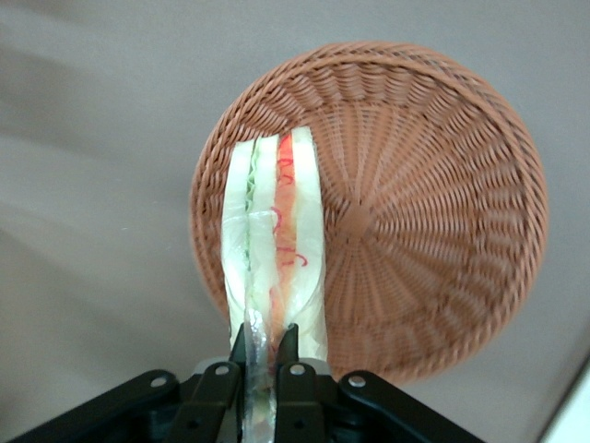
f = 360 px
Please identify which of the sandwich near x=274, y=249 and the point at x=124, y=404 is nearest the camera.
point at x=124, y=404
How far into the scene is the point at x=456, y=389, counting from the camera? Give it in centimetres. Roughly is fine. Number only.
38
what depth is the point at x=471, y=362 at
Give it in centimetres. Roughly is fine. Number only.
37
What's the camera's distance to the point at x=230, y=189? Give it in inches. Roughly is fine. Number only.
7
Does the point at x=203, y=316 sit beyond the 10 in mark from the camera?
yes
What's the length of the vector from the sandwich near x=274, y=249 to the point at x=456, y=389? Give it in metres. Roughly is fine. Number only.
0.32
